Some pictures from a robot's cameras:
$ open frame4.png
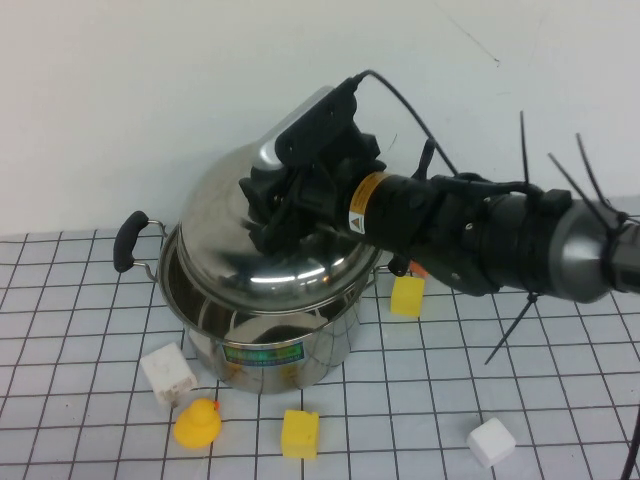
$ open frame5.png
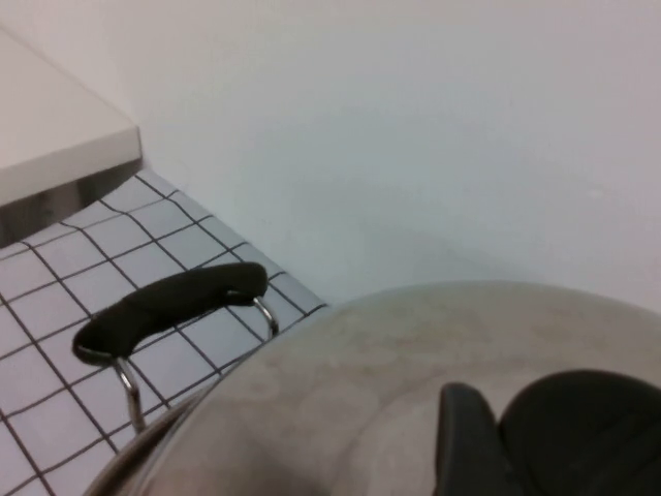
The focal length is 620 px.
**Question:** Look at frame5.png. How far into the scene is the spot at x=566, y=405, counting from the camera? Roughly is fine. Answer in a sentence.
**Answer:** The z-distance from the camera to the spot at x=566, y=405 is 105mm.

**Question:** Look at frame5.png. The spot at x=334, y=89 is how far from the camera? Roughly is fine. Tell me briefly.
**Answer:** Measured from the camera, the spot at x=334, y=89 is 398mm away.

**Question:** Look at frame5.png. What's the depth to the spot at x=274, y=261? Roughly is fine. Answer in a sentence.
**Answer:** Looking through the camera, the spot at x=274, y=261 is about 533mm away.

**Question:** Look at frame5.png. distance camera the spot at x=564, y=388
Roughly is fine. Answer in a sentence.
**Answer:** The spot at x=564, y=388 has a depth from the camera of 108mm.

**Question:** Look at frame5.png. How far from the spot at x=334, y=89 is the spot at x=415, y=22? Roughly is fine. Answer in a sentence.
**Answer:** The actual distance between the spot at x=415, y=22 and the spot at x=334, y=89 is close to 78mm.

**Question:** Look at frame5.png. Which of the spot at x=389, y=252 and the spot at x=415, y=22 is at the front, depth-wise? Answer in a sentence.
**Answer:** Depth-wise, of the spot at x=389, y=252 and the spot at x=415, y=22, the nearer is the spot at x=415, y=22.

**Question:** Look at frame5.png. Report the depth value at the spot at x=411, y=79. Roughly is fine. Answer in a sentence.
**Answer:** The z-distance from the camera to the spot at x=411, y=79 is 351mm.

